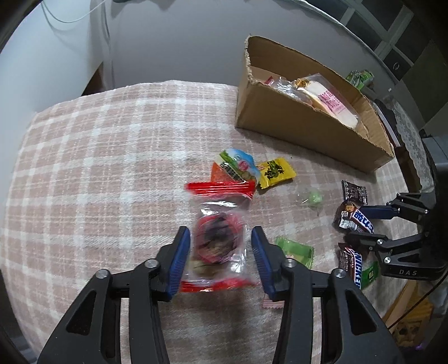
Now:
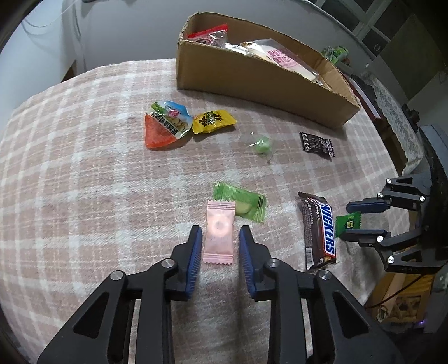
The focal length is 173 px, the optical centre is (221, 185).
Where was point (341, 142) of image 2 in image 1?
[372, 186]
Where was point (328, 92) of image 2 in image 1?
[373, 146]
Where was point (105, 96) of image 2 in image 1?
[154, 123]
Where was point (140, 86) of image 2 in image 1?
[194, 118]
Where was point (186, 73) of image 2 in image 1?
[250, 114]
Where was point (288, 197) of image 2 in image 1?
[330, 246]
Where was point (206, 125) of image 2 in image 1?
[270, 178]
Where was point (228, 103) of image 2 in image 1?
[285, 150]
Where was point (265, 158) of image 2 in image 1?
[316, 210]
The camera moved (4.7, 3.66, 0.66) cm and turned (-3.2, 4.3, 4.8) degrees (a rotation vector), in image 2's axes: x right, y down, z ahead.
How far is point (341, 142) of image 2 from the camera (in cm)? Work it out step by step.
In image 1: (372, 186)
Lens distortion: too large to triangulate
Estimated depth ≈ 21.9 cm
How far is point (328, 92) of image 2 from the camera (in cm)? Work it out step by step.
In image 1: (373, 146)
Lens distortion: too large to triangulate
Estimated depth ≈ 15.1 cm
